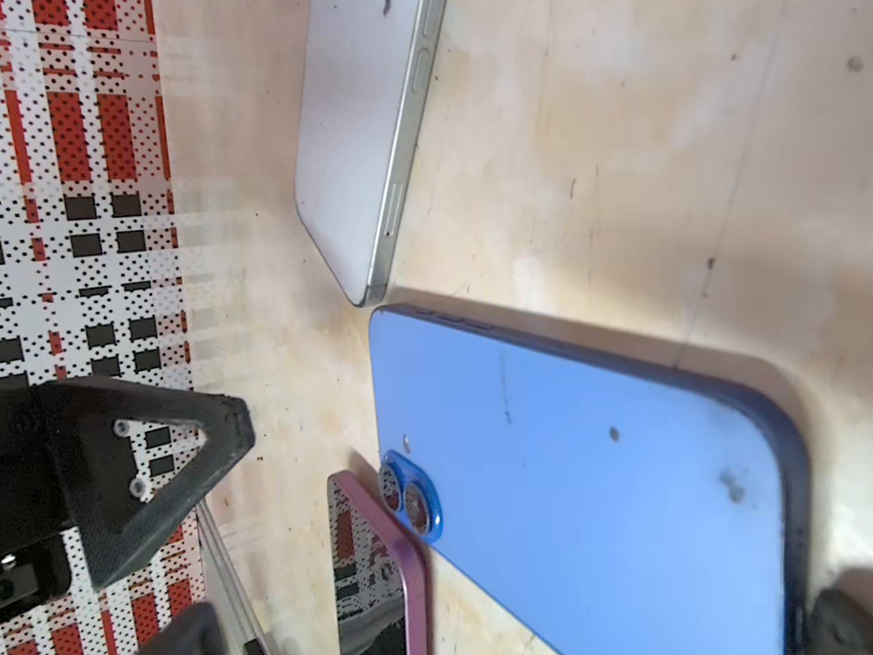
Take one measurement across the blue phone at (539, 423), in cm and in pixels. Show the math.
Actual size ~ 12.6 cm
Edge pixels: (398, 306), (800, 640)
Size in the image = sqrt((800 - 398)**2 + (640 - 306)**2) = 523 px
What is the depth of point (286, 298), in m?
0.294
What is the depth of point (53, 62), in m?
0.478
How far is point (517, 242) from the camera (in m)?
0.145
